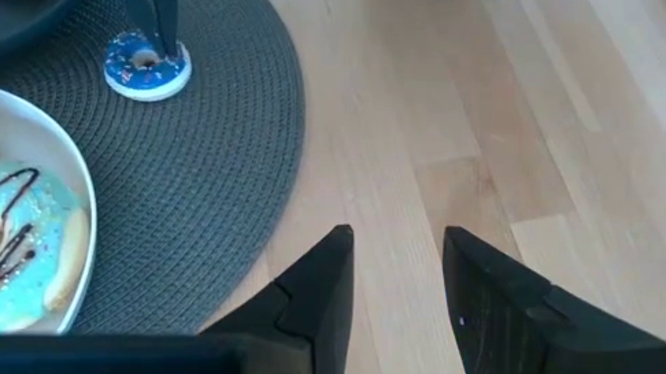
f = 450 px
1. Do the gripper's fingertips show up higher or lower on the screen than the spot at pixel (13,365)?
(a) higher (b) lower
a
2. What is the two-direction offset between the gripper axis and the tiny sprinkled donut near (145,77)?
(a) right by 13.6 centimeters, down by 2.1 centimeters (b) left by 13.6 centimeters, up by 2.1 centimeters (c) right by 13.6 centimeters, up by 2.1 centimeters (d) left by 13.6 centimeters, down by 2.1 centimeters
b
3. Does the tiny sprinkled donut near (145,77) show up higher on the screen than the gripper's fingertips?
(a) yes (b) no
a
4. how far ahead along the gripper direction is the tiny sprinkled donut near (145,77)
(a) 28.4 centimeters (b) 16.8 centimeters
b
